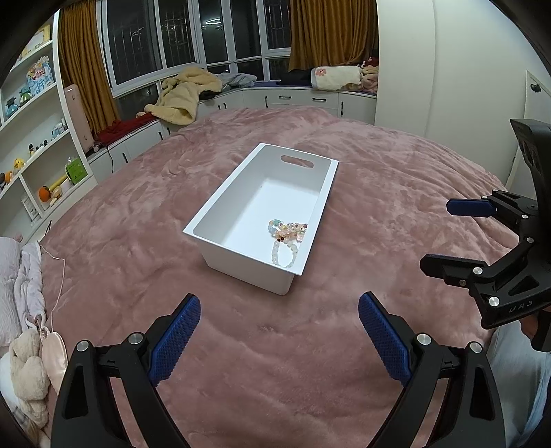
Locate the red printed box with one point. I'd need a view that shows the red printed box, and this one doesn't.
Where in the image can you see a pink blanket? (275, 361)
